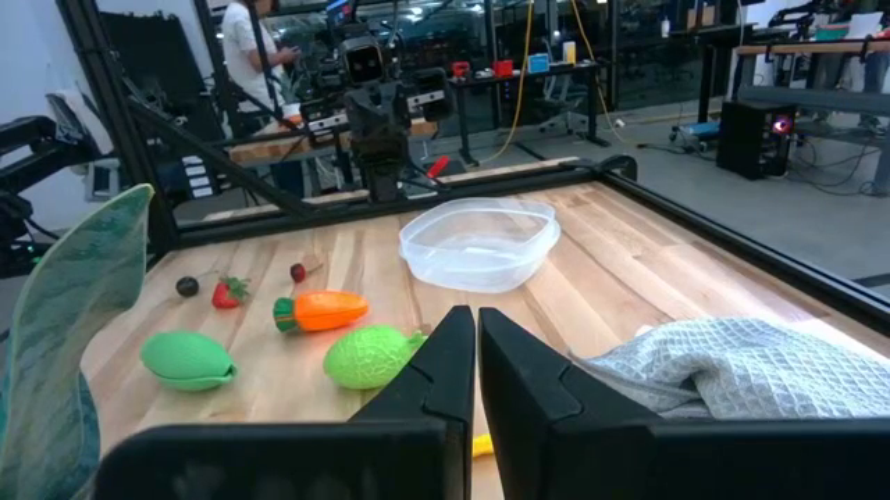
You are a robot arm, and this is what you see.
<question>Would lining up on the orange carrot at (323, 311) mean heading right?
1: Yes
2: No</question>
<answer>2: No</answer>
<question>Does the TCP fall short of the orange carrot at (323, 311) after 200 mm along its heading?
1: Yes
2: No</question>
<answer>1: Yes</answer>
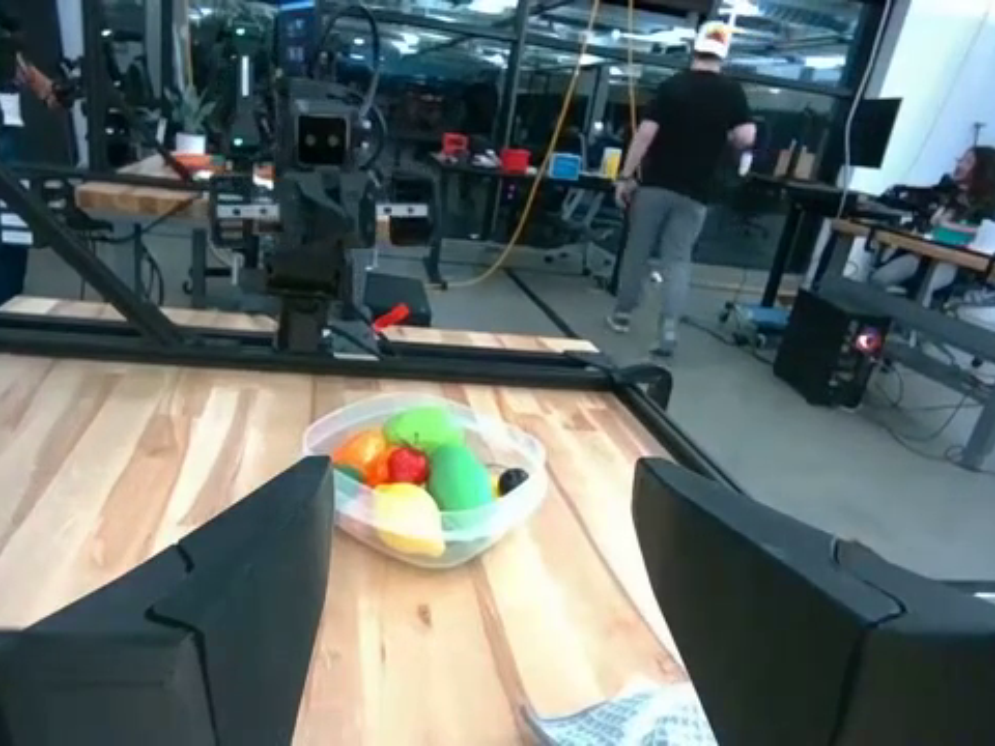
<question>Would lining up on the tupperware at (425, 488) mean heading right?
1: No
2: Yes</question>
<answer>1: No</answer>
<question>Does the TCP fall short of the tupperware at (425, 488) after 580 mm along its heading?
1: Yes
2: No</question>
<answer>2: No</answer>
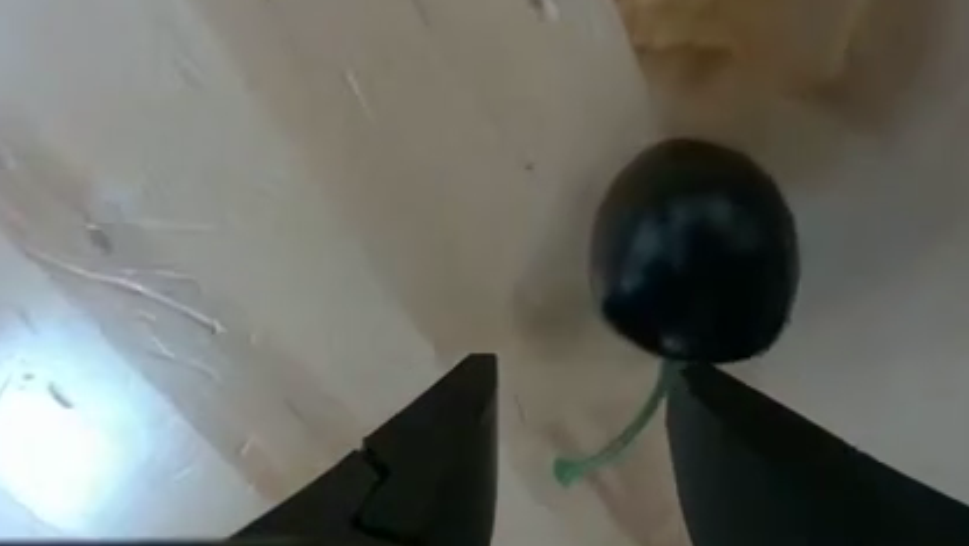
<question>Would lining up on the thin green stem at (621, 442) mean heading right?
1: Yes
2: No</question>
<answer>1: Yes</answer>
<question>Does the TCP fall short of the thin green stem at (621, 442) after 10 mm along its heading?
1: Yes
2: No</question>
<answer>1: Yes</answer>
